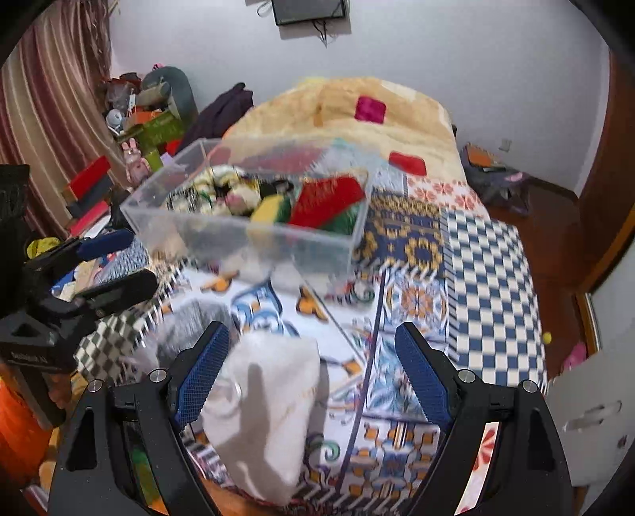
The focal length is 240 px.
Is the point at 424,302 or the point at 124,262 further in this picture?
the point at 124,262

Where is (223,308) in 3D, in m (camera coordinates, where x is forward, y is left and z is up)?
(0.210, 0.078, -0.040)

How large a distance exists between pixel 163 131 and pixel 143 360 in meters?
1.704

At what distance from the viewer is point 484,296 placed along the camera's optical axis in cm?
19.9

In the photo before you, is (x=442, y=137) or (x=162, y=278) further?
(x=442, y=137)

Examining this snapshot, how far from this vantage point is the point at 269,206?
0.792ft

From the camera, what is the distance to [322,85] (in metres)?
0.614

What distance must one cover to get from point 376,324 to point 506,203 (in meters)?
1.387

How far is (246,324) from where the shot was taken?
7.94 inches

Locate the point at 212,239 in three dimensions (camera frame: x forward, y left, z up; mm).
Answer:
(202, 85, 21)

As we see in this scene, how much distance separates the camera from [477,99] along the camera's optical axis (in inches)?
38.25

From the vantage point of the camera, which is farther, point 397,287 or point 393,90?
point 393,90

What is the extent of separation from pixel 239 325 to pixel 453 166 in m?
0.587

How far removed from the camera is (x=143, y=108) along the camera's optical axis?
47.79 inches

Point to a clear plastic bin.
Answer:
(223, 226)

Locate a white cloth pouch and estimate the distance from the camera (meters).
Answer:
(270,413), 0.129 meters

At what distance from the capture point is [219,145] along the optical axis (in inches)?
11.90

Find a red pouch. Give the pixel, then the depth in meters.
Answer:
(329,195), 0.192 meters

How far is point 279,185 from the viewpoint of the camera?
306 mm

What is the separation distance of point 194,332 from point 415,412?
16.9 centimetres
